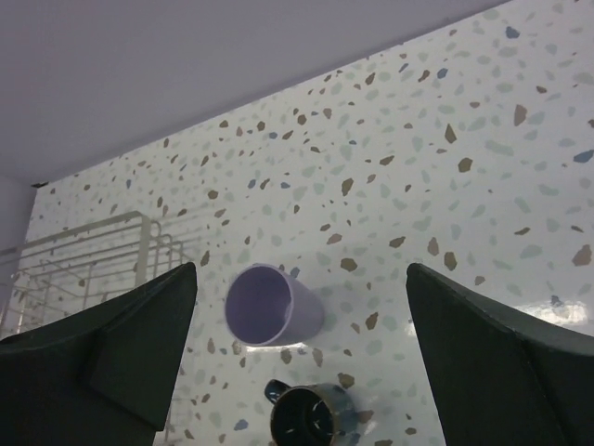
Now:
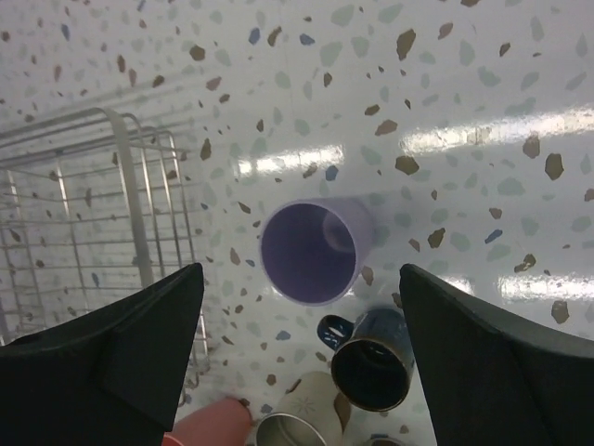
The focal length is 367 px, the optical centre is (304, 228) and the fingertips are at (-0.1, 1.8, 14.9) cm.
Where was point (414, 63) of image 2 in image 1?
[352, 197]
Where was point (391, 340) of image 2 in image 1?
[331, 399]
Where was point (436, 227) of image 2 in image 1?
[371, 311]
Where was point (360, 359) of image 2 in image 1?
[300, 422]
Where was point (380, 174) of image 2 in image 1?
[330, 272]
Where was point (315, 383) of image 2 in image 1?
out of view
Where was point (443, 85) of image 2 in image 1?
[371, 210]
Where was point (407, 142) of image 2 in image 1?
[349, 248]
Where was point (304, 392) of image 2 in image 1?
out of view
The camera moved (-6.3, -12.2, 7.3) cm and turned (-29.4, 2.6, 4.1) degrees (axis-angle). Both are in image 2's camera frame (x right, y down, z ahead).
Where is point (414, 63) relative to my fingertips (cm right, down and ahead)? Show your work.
Same point in image 1: (352, 197)
Lens distortion: small
With the camera's turn undone = (352, 197) rotated by (29.4, -2.6, -4.1) degrees = (332, -25)
Disparity in y = -25 − 63 = -88 px
Pixels from centre = -25 − 228 = -253 px
Depth = (focal length × move down − pixels from centre × move ahead) / disparity = (367 × (-12.2) − (-253) × 7.3) / (-88) = (-4477.4 − (-1846.9)) / (-88) = -2630.5 / (-88) = 29.9 cm
Right of the camera ≈ 9.1 cm
Down from the camera ≈ -13.6 cm
Offset = (right, down, depth) − fingertips = (9.1, -13.6, 29.9) − (-0.1, 1.8, 14.9) = (9.2, -15.4, 15.0) cm
Between the fingers? no
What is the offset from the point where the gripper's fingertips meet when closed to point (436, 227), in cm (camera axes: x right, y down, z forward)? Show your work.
Same point in image 1: (371, 311)
Lens distortion: small
With the camera's turn undone = (371, 311) rotated by (29.4, -2.6, -4.1) degrees = (354, 114)
Disparity in y = 114 − 227 = -113 px
Pixels from centre = 114 − 228 = -114 px
Depth = (focal length × move down − pixels from centre × move ahead) / disparity = (367 × (-12.2) − (-114) × 7.3) / (-113) = (-4477.4 − (-832.2)) / (-113) = -3645.2 / (-113) = 32.3 cm
Right of the camera = (x − centre x) × depth / focal length = (436 − 304) × 32.3 / 367 = 11.6 cm
Down from the camera = (y − centre y) × depth / focal length = (227 − 228) × 32.3 / 367 = -0.1 cm
Offset = (right, down, depth) − fingertips = (11.6, -0.1, 32.3) − (-0.1, 1.8, 14.9) = (11.7, -1.9, 17.4) cm
Between the fingers? no
